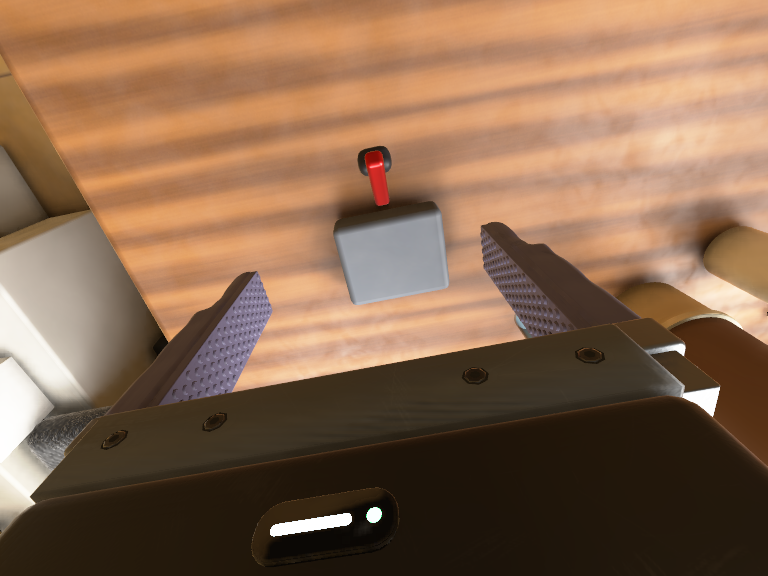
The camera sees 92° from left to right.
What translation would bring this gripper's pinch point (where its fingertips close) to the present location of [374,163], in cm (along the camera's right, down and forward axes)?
(-0.1, -8.5, 9.5)

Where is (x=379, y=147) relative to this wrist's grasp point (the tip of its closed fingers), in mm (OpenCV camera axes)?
(2, -105, 114)

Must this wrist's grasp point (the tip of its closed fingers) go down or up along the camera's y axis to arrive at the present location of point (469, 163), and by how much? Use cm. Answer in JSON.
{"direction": "up", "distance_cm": 12.9}

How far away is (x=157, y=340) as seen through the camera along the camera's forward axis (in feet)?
4.294

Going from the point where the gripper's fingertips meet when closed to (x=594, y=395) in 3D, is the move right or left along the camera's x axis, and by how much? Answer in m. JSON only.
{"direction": "right", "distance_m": 0.039}

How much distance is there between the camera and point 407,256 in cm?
41.1

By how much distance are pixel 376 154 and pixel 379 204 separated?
7.0 cm

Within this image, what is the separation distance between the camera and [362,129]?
0.388m

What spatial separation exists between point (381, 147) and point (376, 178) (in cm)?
2.6

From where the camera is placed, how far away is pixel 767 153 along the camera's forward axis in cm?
42.1

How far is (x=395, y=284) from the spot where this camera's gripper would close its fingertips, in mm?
243

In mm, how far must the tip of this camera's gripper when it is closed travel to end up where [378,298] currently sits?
251

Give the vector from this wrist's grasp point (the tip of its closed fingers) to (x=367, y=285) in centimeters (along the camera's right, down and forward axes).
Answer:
(-1.3, 0.6, 24.1)

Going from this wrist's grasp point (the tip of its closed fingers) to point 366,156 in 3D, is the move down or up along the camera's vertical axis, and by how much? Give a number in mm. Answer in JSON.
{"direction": "up", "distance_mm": 91}

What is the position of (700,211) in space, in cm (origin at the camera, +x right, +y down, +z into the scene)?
(38.7, -9.4, 45.1)

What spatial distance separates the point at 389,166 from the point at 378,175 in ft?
0.051

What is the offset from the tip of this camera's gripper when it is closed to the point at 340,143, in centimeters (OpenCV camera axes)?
(-4.0, -14.5, 20.8)

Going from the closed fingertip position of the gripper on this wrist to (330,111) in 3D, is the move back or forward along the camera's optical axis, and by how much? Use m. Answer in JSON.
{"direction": "forward", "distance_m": 0.193}

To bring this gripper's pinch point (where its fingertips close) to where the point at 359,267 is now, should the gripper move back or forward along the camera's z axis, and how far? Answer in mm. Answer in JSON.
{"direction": "forward", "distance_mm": 229}

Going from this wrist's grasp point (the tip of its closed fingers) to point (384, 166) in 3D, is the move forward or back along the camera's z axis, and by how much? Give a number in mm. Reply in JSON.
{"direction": "forward", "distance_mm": 105}
